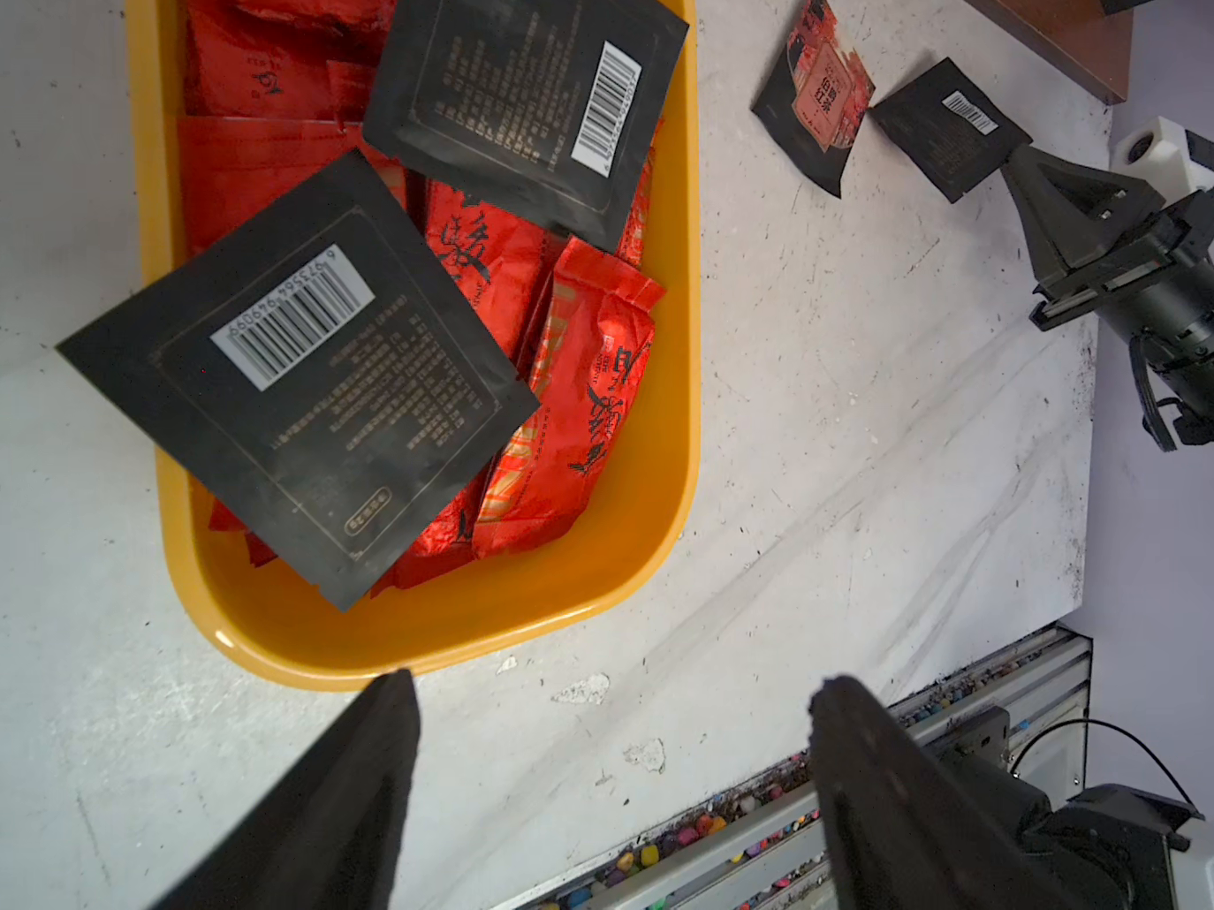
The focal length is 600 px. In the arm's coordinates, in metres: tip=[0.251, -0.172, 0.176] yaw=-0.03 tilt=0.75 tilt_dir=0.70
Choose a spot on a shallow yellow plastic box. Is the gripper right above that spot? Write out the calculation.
Shallow yellow plastic box: at (430, 632)
Going straight down, the gripper lands at: (381, 515)
Gap right in the image ≈ 0.003 m
Gap up in the image ≈ -0.024 m
Image right, in the arm's axes = (cos(yaw), sin(yaw)) = (cos(-0.03), sin(-0.03)) = (1.000, -0.030)
Image up, in the arm's axes = (-sin(yaw), cos(yaw)) = (0.030, 1.000)
Move = gap right * image right + gap up * image up = 0.003 * (1.000, -0.030) + (-0.024) * (0.030, 1.000) = (0.002, -0.024) m
Target = tip + move = (0.251, -0.172) + (0.002, -0.024) = (0.253, -0.196) m
Length of the move = sqrt(0.002^2 + (-0.024)^2) = 0.024 m
Lined up (within 0.02 m)? 0.024 >= 0.02, so no
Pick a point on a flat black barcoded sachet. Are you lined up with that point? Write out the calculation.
Flat black barcoded sachet: at (303, 373)
Going straight down, the gripper lands at: (381, 515)
Gap right in the image ≈ -0.035 m
Gap up in the image ≈ 0.051 m
Image right, in the arm's axes = (cos(yaw), sin(yaw)) = (cos(-0.03), sin(-0.03)) = (1.000, -0.030)
Image up, in the arm's axes = (-sin(yaw), cos(yaw)) = (0.030, 1.000)
Move = gap right * image right + gap up * image up = -0.035 * (1.000, -0.030) + 0.051 * (0.030, 1.000) = (-0.033, 0.052) m
Target = tip + move = (0.251, -0.172) + (-0.033, 0.052) = (0.218, -0.120) m
Length of the move = sqrt((-0.033)^2 + 0.052^2) = 0.062 m
Lined up (within 0.02 m)? 0.062 >= 0.02, so no
